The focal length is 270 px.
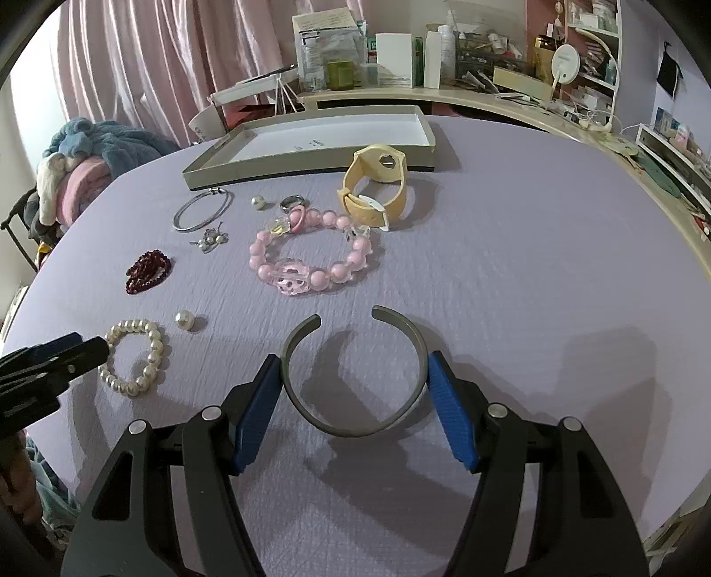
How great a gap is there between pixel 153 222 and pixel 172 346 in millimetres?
204

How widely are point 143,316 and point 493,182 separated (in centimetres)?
33.9

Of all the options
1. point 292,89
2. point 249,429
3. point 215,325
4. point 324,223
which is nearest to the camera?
point 249,429

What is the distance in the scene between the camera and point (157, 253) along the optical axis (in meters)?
0.206

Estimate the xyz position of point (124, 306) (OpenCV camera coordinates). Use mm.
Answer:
(-200, 16, 176)

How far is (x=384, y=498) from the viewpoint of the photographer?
0.092 meters

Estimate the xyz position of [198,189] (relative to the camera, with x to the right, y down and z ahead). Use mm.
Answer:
(-194, -124, 285)

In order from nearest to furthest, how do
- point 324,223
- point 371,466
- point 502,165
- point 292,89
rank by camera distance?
point 371,466 < point 324,223 < point 502,165 < point 292,89

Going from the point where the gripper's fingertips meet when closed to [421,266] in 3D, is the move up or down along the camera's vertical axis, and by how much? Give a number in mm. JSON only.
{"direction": "up", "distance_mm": 51}

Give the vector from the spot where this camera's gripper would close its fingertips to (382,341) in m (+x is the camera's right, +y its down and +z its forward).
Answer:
(0.013, -0.009, 0.012)

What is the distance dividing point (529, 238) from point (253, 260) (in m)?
0.208

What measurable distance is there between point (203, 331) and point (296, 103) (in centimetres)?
72.6

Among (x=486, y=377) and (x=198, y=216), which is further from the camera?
(x=198, y=216)

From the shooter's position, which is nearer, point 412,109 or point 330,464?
point 330,464

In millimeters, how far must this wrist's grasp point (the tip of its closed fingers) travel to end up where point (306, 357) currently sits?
28

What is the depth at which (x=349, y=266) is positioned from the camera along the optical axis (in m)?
0.167

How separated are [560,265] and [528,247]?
30 millimetres

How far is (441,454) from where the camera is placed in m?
0.102

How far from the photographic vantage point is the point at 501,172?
251 millimetres

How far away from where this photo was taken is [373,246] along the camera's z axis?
0.617 ft

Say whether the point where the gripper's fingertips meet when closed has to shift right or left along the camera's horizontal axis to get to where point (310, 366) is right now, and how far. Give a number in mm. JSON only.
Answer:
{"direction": "left", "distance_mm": 24}

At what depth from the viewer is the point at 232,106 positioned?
808 millimetres

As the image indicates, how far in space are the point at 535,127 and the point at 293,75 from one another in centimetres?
67.4

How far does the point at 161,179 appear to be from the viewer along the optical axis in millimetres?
351

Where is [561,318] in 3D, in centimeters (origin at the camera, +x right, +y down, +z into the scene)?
(13.0, 1.9, 13.7)

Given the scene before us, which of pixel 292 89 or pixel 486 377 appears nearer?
pixel 486 377

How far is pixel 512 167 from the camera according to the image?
0.260 meters
